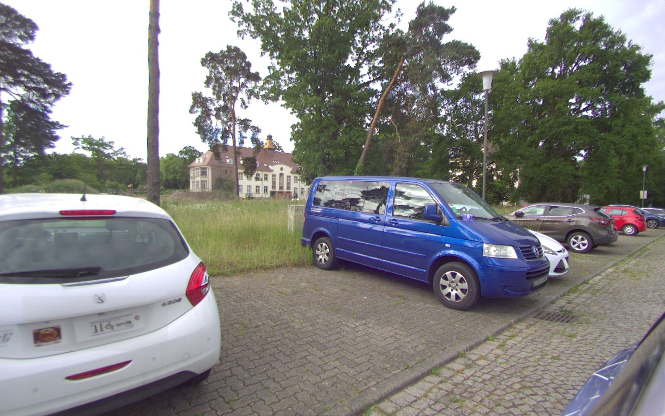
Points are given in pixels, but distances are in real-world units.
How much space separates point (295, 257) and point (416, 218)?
9.09ft

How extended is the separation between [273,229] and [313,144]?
30.7m

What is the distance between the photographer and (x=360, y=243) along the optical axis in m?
6.44

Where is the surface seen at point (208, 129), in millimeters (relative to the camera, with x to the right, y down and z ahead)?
(-16908, -10210, 48638)

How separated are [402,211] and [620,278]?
5410 millimetres

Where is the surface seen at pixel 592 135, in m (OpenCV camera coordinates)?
(31.88, -8.03, 41.51)

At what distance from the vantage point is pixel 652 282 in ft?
22.9

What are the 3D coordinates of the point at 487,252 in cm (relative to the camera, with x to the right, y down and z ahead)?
(223, 66, 482)

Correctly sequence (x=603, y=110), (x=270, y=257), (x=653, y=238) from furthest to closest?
(x=603, y=110)
(x=653, y=238)
(x=270, y=257)

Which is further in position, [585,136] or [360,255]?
[585,136]

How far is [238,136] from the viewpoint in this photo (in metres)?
50.1

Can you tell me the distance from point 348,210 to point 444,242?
7.04ft

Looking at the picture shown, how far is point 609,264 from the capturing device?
9.00 m

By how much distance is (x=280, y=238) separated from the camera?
335 inches

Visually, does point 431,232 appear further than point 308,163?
No

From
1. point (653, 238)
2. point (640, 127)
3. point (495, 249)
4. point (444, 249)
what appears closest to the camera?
point (495, 249)

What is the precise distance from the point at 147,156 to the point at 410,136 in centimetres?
3013

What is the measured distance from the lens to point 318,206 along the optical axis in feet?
24.4

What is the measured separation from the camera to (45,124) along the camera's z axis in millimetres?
35417

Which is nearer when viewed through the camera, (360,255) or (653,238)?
(360,255)

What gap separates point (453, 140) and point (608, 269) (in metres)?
35.0

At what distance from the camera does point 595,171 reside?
4308cm

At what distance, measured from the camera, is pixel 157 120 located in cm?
1408
